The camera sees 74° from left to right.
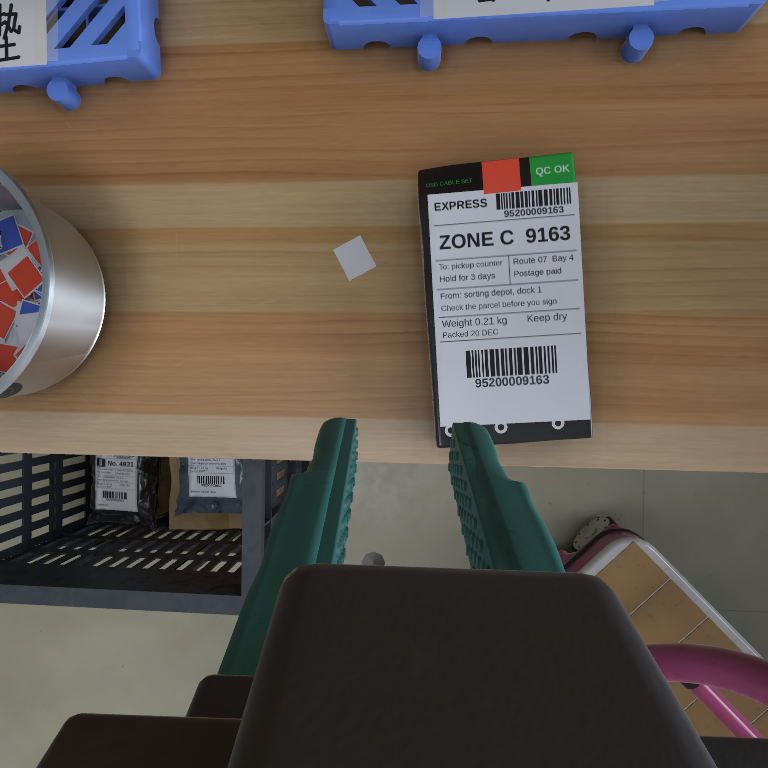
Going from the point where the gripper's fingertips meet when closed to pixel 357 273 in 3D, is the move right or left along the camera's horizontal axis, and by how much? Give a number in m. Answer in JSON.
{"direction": "left", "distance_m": 0.026}

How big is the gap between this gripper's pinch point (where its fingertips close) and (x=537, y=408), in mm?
192

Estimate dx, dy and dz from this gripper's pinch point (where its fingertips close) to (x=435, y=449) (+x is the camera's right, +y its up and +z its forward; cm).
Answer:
(3.2, -2.9, 21.5)

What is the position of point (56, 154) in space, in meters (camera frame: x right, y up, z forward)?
(-0.259, 0.181, 0.404)

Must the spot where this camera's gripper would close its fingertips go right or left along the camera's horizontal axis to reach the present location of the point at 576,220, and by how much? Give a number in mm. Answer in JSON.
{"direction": "right", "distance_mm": 118}

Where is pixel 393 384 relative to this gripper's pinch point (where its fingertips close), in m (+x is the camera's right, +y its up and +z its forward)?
(0.001, 0.019, 0.217)

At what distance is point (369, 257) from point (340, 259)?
0.022m

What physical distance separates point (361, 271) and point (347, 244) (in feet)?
0.076

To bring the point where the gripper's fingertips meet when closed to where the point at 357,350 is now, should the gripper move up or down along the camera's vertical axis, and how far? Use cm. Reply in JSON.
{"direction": "up", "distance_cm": 4.5}

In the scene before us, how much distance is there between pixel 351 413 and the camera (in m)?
0.388

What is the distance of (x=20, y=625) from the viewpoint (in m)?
1.211

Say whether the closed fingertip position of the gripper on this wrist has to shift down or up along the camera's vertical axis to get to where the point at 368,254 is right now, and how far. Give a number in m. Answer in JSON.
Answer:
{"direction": "up", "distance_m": 0.117}

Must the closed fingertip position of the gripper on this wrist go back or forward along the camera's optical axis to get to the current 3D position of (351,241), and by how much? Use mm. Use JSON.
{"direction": "forward", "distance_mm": 219}

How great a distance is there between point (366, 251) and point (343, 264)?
0.065 feet

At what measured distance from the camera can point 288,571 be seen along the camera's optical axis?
3.70 inches

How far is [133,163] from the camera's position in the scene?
40.0cm

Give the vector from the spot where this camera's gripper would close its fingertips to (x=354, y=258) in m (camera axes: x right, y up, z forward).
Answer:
(-0.029, 0.114, 0.219)

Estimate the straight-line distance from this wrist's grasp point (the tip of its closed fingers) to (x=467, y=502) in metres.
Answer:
0.045

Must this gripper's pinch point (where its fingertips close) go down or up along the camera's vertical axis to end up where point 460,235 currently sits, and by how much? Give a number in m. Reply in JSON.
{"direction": "up", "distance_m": 0.117}

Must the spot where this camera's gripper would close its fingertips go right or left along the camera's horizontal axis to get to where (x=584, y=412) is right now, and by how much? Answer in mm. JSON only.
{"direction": "right", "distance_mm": 124}
